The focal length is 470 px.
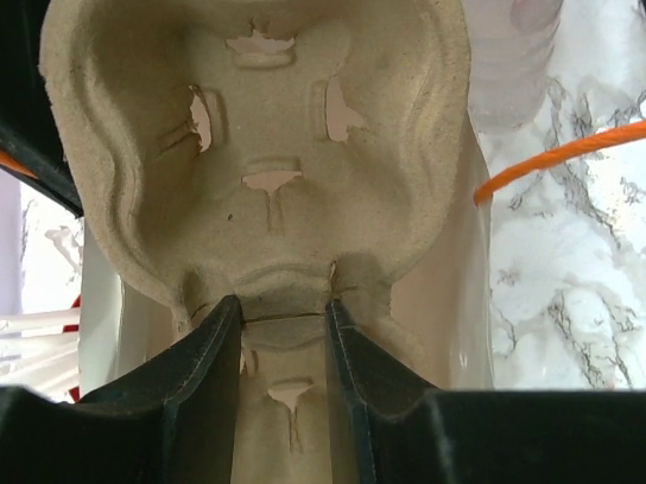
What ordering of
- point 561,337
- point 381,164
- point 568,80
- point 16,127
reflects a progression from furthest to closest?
point 568,80 > point 561,337 > point 381,164 > point 16,127

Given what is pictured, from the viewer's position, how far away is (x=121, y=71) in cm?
11.6

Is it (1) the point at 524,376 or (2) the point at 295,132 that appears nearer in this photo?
(2) the point at 295,132

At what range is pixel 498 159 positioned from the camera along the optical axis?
398 mm

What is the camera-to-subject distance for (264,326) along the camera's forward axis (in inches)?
5.73

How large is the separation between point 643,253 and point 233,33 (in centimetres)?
35.1

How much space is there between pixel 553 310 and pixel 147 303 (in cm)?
31.6

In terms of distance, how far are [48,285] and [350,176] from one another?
1.774 feet

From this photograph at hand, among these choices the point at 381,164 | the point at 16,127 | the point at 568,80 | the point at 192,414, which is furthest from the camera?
the point at 568,80

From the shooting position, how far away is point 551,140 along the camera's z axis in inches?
15.22

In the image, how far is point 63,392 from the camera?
11.70 inches

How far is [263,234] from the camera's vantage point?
147 mm

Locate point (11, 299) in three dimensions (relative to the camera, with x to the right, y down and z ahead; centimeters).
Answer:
(-39.5, 7.3, 56.7)

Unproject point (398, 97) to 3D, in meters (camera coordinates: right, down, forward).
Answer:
(0.020, -0.038, 0.126)

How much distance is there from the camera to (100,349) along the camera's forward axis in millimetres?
148

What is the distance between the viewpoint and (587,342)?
0.35 meters

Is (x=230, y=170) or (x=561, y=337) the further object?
(x=561, y=337)

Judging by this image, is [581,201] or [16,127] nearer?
[16,127]

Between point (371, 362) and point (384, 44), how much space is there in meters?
0.08

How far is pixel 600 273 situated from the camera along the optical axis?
35.8 centimetres

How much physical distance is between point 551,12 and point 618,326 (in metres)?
0.23

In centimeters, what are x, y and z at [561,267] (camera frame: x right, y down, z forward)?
(18.6, 2.0, 36.8)

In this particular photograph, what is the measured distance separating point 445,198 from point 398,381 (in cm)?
6.5
